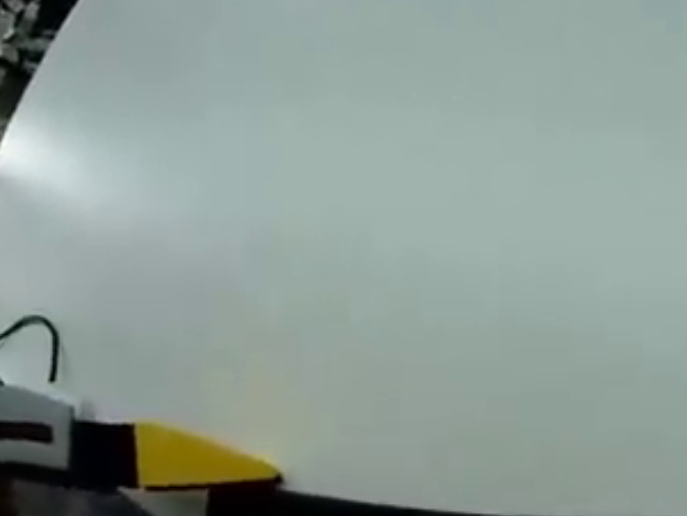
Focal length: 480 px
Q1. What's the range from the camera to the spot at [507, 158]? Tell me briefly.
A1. Somewhere near 5.9 inches.

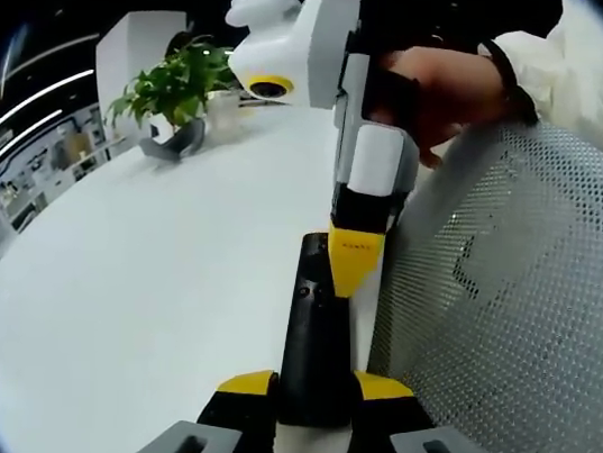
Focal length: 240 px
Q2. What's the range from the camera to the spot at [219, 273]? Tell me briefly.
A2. Somewhere near 7.3 inches.

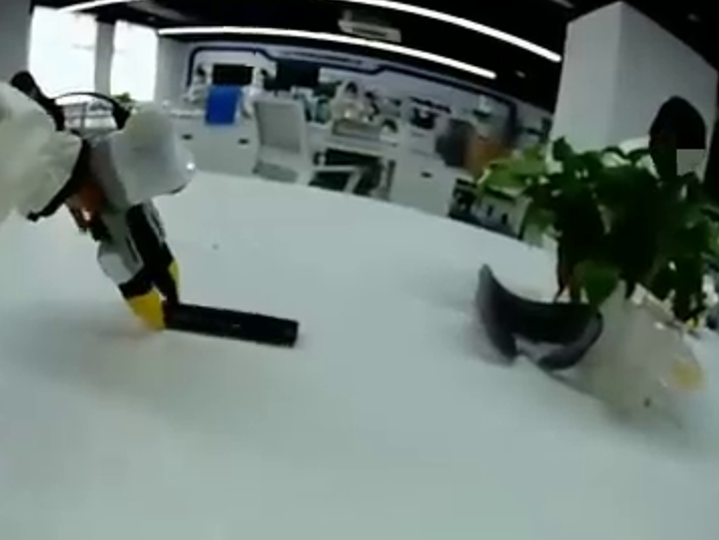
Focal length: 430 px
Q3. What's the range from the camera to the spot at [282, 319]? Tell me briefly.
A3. Somewhere near 16.2 inches.

